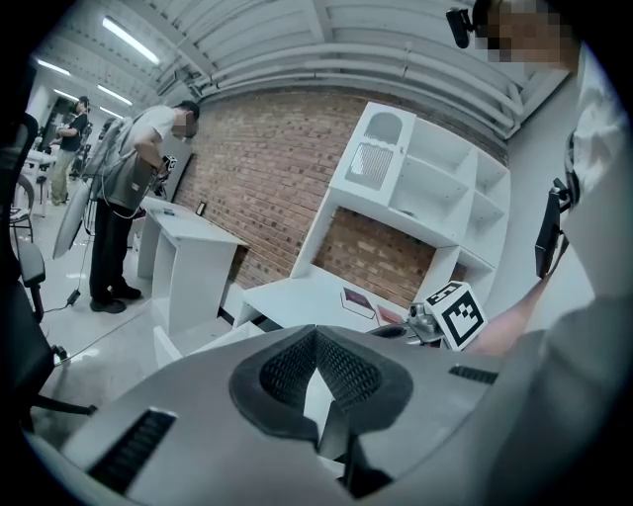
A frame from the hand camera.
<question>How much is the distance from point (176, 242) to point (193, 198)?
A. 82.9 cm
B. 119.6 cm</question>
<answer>B</answer>
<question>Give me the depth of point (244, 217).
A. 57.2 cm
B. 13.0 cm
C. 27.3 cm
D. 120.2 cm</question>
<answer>D</answer>
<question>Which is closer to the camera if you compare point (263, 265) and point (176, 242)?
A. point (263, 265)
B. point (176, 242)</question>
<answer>B</answer>
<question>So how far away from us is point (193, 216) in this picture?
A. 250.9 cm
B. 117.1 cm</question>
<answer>B</answer>
